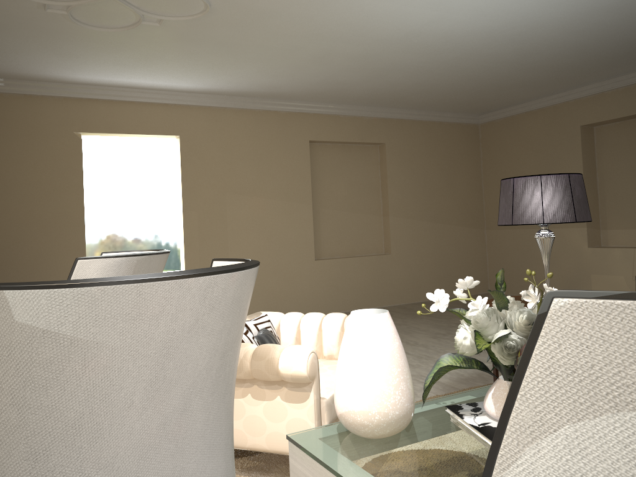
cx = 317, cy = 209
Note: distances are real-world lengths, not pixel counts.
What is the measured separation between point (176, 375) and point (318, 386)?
4.83 ft

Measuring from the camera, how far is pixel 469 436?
5.20 meters

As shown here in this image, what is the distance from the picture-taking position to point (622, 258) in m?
5.63

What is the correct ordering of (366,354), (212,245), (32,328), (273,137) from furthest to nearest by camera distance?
(273,137)
(212,245)
(366,354)
(32,328)

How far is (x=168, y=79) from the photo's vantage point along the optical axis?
195 inches

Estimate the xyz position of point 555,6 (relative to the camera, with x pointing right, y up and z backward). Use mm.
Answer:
(1583, 1350, -3666)

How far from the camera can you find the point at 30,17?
11.3ft

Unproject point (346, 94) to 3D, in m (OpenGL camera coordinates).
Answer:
(0.30, 1.22, -5.85)

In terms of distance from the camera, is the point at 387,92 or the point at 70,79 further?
the point at 387,92

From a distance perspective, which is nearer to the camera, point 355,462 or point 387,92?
point 387,92

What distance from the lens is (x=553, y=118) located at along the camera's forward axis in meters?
6.32

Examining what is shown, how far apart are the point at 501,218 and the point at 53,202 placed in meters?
3.85

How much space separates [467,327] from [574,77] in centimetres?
472

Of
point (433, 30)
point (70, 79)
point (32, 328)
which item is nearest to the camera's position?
point (32, 328)

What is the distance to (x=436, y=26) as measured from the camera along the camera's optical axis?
12.9ft

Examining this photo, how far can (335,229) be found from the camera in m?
6.39

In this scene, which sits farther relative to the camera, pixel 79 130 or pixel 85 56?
pixel 79 130

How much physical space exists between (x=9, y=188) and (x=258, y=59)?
2.42 meters

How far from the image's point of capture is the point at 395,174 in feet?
21.8

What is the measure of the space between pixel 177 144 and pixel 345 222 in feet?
6.96

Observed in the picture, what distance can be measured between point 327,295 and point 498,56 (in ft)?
9.96

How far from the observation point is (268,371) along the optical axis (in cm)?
196

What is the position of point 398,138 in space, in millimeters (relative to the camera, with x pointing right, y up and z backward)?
(980, 863, -6698)
